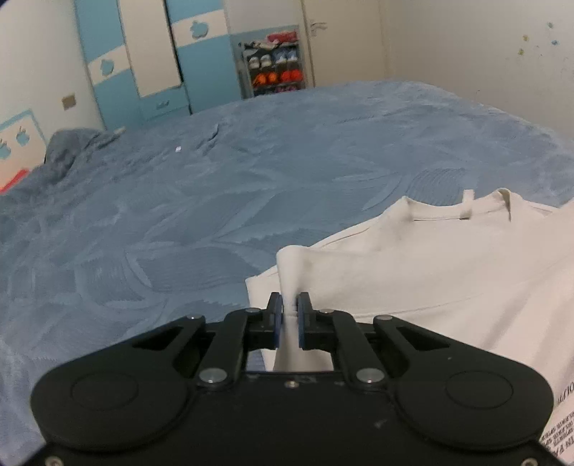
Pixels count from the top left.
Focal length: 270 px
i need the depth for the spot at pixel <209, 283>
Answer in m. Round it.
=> 0.26 m
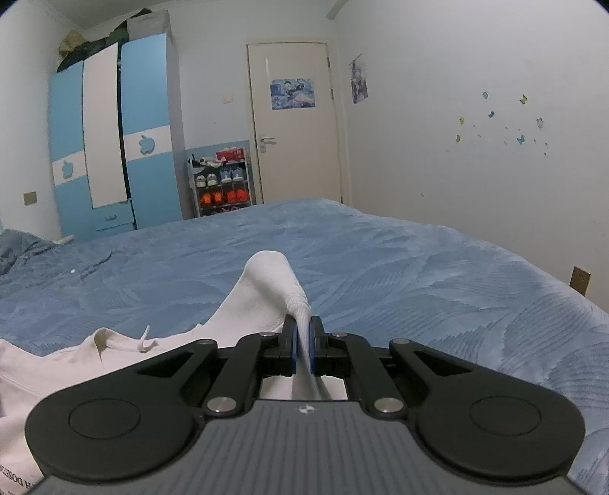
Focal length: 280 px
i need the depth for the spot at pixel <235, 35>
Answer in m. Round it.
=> 2.08 m
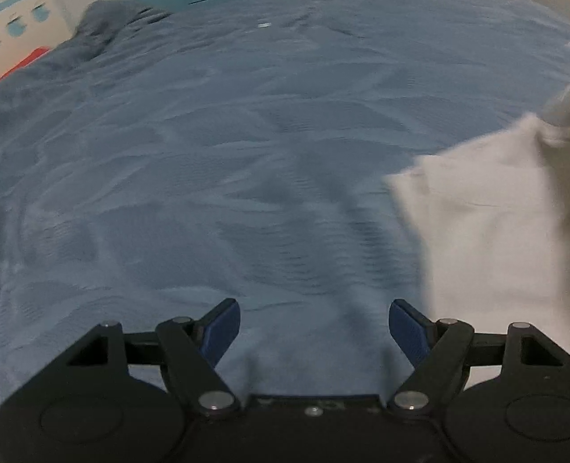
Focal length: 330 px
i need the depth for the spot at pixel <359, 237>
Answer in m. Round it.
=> 0.23 m
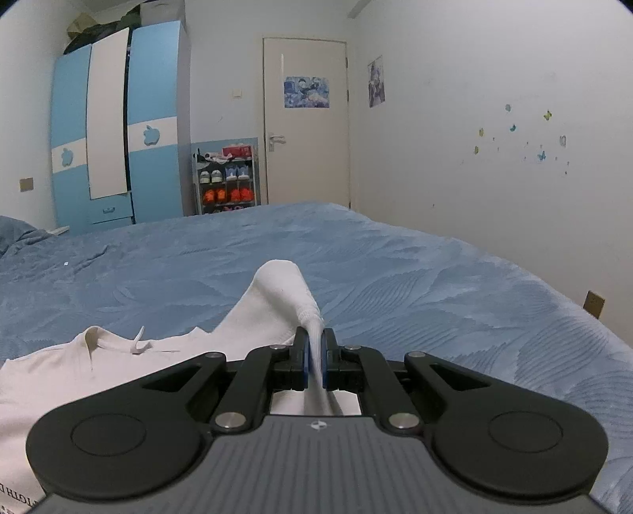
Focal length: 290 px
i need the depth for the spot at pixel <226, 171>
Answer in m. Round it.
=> 2.25 m
